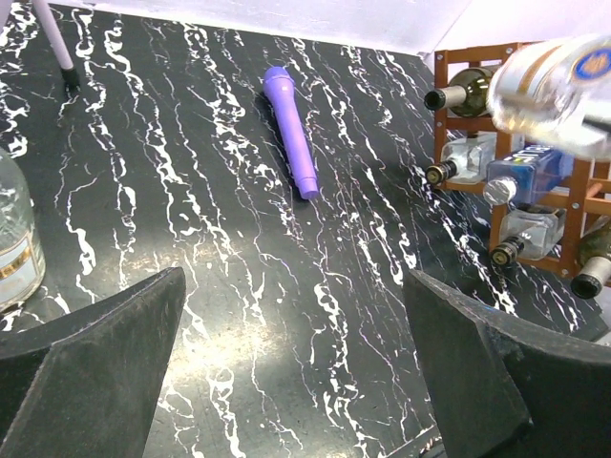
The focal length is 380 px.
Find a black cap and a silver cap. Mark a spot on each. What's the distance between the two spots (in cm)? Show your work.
Black cap: at (586, 286), depth ≈ 43.5 cm
Silver cap: at (501, 188), depth ≈ 47.1 cm
Gap in the image plane ≈ 14.5 cm
Depth gap = 47.1 - 43.5 = 3.6 cm
Distance = sqrt(gap in the image plane^2 + depth gap^2) = sqrt(14.5^2 + 3.6^2) = 14.9 cm
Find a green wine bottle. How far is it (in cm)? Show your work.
Location: (465, 94)
Opposite edges: (458, 72), (458, 115)
Span in the image = 115 - 72 = 43 px
Physical span ≈ 6.4 cm
Depth = focal length * physical span / span in the image = 380 * 6.4 / 43 = 56.6 cm
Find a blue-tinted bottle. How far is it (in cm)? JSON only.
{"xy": [518, 178], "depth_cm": 48.4}
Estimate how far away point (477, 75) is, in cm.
55.3
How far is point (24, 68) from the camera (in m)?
0.456
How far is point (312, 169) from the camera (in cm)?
53.1
